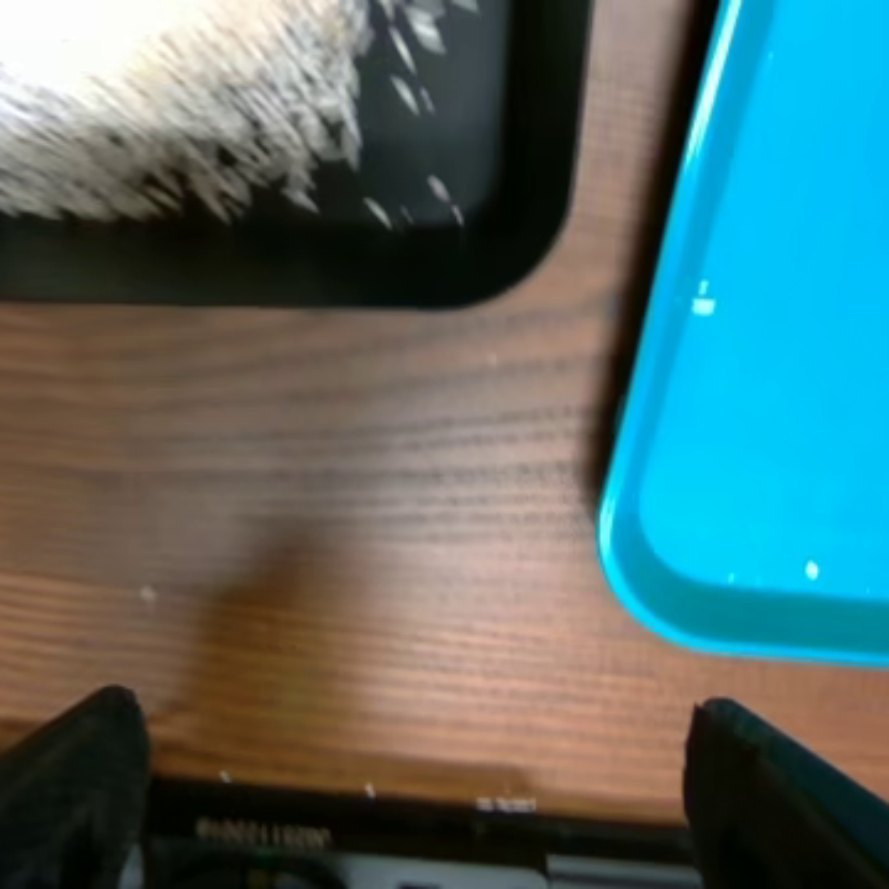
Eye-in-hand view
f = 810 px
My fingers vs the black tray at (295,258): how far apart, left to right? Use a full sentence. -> The TCP must translate sideways to align with the black tray, by 2.9 cm to the left.
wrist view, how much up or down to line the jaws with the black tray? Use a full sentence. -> In the eye-in-hand camera, the up/down gap between the gripper's aim and the black tray is 2.9 cm up.
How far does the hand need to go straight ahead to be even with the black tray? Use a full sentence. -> Along the gripper's pointing direction, the black tray lies ahead of the fingertips by 11.6 cm.
